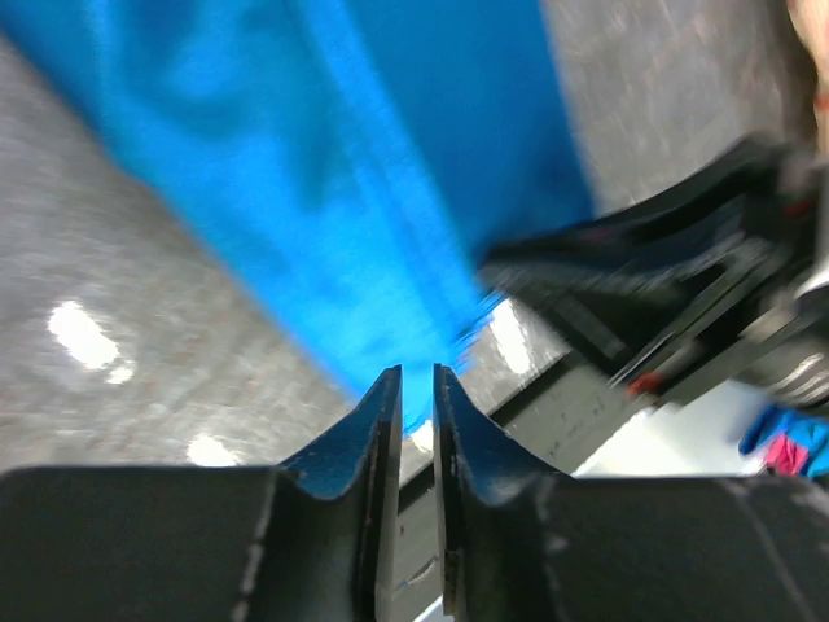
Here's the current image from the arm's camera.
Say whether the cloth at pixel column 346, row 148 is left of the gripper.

yes

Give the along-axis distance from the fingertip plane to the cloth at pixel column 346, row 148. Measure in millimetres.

Around 89 millimetres to go.

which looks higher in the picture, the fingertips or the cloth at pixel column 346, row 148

In the picture, the cloth at pixel column 346, row 148 appears higher than the fingertips.

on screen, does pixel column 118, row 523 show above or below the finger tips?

Pixel column 118, row 523 appears below the finger tips in the 2D image.

